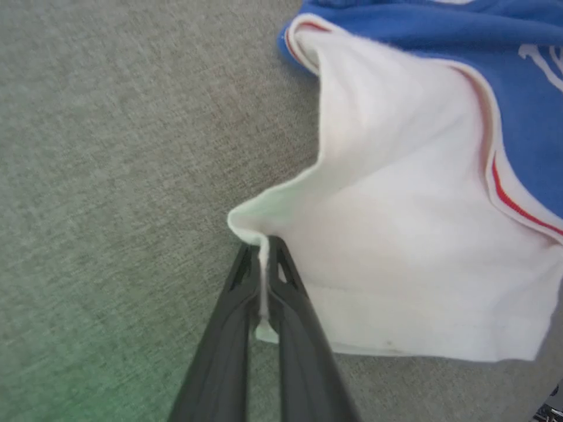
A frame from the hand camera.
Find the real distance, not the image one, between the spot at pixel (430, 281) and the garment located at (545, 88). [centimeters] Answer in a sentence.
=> The real-world distance between the spot at pixel (430, 281) and the garment located at (545, 88) is approximately 12.9 centimeters.
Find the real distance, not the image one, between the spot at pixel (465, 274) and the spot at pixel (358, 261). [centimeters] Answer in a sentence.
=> The real-world distance between the spot at pixel (465, 274) and the spot at pixel (358, 261) is approximately 4.3 centimeters.
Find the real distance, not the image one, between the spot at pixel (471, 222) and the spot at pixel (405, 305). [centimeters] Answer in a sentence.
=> The real-world distance between the spot at pixel (471, 222) and the spot at pixel (405, 305) is approximately 4.3 centimeters.
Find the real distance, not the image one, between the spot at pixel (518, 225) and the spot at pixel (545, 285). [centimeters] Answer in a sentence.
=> The real-world distance between the spot at pixel (518, 225) and the spot at pixel (545, 285) is approximately 2.6 centimeters.
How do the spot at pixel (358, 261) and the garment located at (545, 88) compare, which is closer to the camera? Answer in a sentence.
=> Between the spot at pixel (358, 261) and the garment located at (545, 88), the one more in the foreground is the spot at pixel (358, 261).
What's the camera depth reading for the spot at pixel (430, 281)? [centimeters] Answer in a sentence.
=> In camera coordinates, the spot at pixel (430, 281) has a depth of 10.9 centimeters.
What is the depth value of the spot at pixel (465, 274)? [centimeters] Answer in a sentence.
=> In this image, the depth of the spot at pixel (465, 274) is roughly 11.1 centimeters.
